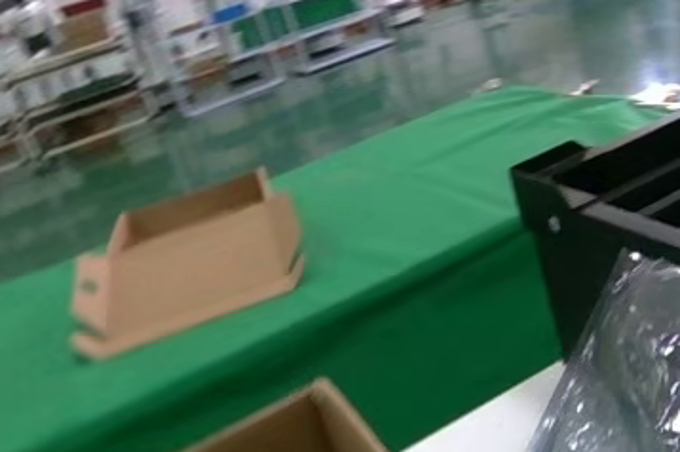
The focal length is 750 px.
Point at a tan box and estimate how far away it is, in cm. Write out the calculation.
Position in the image: (192, 259)
Edge pixels: (72, 302), (297, 219)
Apparent size = √((297 − 72)² + (302 − 219)²) = 240 px
Actual size ≈ 29.8 cm
Distance from the camera = focal length × actual size ÷ apparent size = 750 × 29.8 ÷ 240 = 93.1 cm
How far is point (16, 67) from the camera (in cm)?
625.5
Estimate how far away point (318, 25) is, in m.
7.082
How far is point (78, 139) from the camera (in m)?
6.773
